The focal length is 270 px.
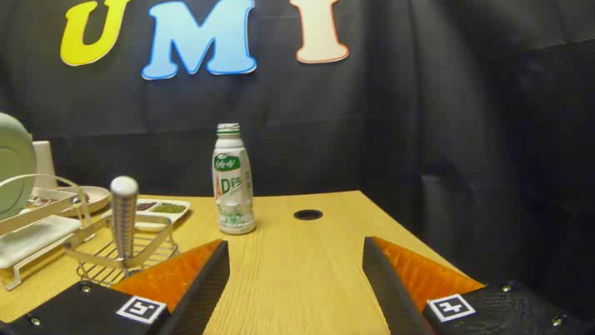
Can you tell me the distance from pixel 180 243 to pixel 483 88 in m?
0.733

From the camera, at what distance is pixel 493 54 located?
1.563 feet

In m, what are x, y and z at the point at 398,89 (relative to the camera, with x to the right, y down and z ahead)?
(0.321, -0.275, 0.786)

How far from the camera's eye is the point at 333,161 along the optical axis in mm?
802

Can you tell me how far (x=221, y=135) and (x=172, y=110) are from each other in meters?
0.417

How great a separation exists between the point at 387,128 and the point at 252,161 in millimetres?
425

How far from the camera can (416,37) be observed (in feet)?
2.423

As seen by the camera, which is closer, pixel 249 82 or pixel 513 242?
pixel 513 242

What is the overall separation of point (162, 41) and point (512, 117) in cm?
98.9

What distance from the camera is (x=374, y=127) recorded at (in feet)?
2.619

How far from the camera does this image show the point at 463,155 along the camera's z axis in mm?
622

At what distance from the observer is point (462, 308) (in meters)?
0.067

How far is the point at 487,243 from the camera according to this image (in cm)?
53.8

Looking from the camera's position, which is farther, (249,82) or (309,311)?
(249,82)

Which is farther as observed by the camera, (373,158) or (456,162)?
(373,158)

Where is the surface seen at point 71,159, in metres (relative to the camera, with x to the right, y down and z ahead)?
(-0.724, 0.000, 0.654)

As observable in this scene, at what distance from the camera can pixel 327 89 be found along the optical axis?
78.4 cm

